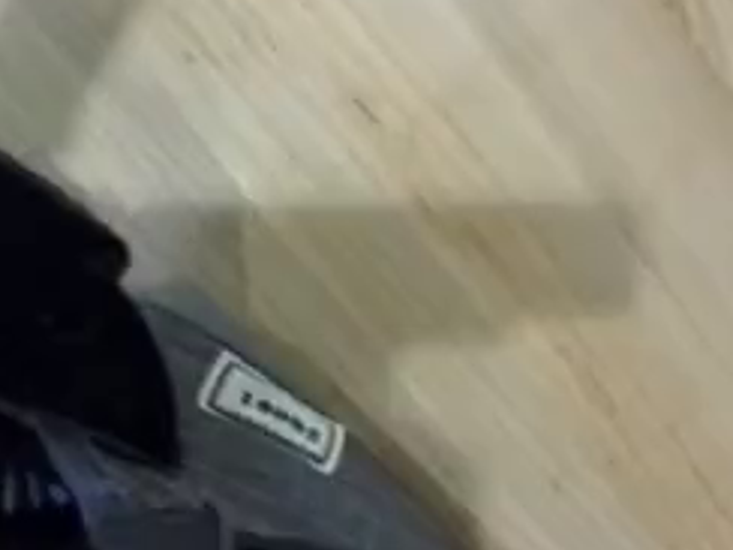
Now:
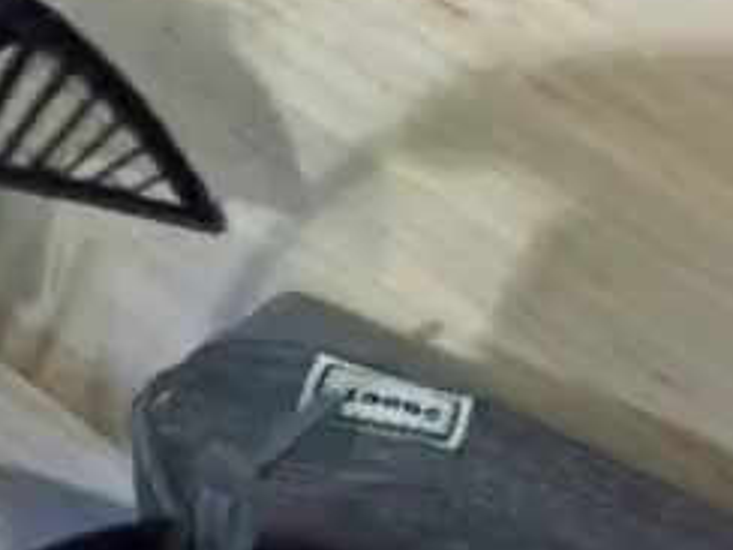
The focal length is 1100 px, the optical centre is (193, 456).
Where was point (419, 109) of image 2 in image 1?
[314, 186]
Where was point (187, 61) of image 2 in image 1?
[118, 68]
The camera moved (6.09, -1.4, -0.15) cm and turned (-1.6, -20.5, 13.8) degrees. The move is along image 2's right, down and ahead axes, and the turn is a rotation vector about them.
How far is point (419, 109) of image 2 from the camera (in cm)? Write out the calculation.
Match in image 1: (314, 186)
Lens distortion: small
Without the rotation = (314, 186) rotated by (1.6, 20.5, -13.8) degrees = (662, 50)
Parallax in x = 662 - 419 = 243 px
Pixels from centre = 662 - 193 = 469 px
Depth = (focal length * move right - pixels from centre * move ahead) / parallax = (1100 * 6.09 - 469 * (-0.15)) / 243 = (6699 - (-70.35)) / 243 = 6769.35 / 243 = 27.9 cm
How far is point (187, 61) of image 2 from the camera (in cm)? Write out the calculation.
Match in image 1: (118, 68)
Lens distortion: small
Without the rotation = (118, 68) rotated by (1.6, 20.5, -13.8) degrees = (418, 5)
Parallax in x = 418 - 187 = 231 px
Pixels from centre = 418 - 193 = 225 px
Depth = (focal length * move right - pixels from centre * move ahead) / parallax = (1100 * 6.09 - 225 * (-0.15)) / 231 = (6699 - (-33.75)) / 231 = 6732.75 / 231 = 29.1 cm
